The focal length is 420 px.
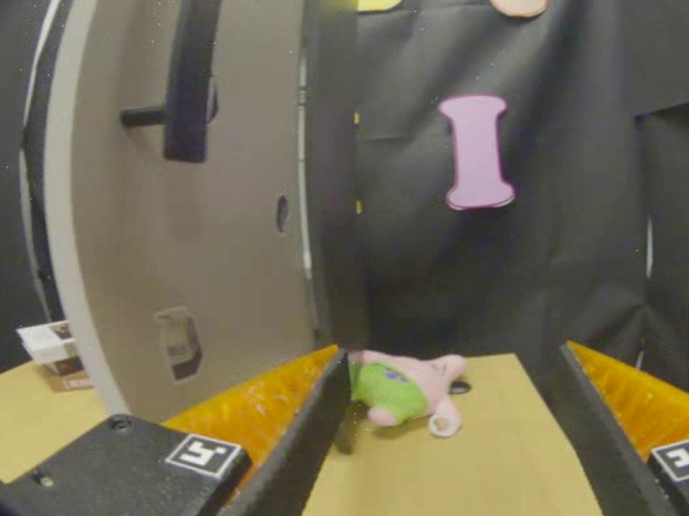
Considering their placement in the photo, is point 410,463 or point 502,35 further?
point 502,35

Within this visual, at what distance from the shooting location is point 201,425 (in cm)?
10.8

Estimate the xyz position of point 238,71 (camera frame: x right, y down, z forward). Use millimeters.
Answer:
(-106, -183, 335)

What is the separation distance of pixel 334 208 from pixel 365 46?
61.7 centimetres

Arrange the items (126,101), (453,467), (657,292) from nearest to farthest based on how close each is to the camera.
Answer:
(126,101) < (453,467) < (657,292)

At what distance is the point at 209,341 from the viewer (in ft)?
1.065

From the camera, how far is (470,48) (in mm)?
837

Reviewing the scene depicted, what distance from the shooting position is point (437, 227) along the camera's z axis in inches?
37.36

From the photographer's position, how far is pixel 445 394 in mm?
685

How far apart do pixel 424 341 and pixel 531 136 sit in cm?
63.4

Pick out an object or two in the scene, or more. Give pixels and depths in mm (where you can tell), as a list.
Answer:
- dark matt handle [197,34]
- cabinet door [178,235]: 291 mm
- plush toy [405,390]: 638 mm

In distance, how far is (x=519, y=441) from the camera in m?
0.571

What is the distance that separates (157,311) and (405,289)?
2.591ft

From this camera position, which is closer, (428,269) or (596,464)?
(596,464)

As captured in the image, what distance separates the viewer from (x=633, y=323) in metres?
0.867

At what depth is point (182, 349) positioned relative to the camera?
0.289 metres

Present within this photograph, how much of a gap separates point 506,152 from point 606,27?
0.479m

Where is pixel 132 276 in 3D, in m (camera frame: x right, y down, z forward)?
(-0.138, 0.020, 0.245)
